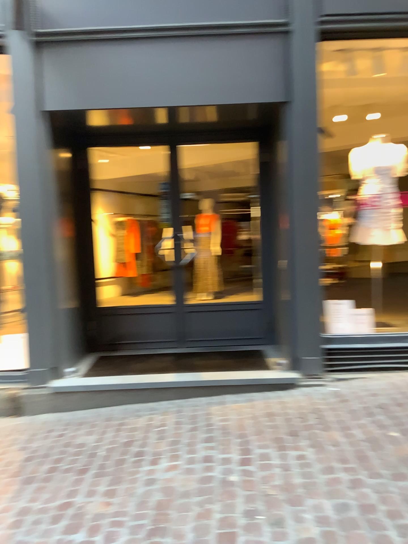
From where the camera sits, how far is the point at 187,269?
4703mm

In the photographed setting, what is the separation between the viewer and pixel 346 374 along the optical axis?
12.3 ft

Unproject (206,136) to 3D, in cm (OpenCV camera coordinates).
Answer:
(3, -129, 447)

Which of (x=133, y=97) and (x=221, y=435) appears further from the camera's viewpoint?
(x=133, y=97)

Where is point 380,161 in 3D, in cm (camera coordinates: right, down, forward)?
(152, -90, 387)

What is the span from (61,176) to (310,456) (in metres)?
2.94

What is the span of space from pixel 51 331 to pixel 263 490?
88.9 inches

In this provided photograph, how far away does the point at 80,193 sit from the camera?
15.1 ft

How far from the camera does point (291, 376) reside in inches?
147

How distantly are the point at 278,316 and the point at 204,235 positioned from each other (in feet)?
3.77

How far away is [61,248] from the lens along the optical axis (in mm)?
3908

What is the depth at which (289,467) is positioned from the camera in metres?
2.47

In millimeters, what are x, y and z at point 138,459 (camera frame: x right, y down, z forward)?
(-398, 1181, 2756)

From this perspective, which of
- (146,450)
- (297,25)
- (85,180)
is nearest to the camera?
(146,450)

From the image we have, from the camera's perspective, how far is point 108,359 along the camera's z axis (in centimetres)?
443

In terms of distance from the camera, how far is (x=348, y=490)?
2.21 m

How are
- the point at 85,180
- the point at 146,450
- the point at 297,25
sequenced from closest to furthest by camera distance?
1. the point at 146,450
2. the point at 297,25
3. the point at 85,180

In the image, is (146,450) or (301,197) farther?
(301,197)

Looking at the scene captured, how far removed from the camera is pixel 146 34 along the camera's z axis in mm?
3588

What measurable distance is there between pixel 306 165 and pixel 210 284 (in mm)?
1679

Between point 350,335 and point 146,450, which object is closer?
point 146,450

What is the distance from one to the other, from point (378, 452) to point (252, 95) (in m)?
2.73

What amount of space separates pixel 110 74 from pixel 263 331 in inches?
113
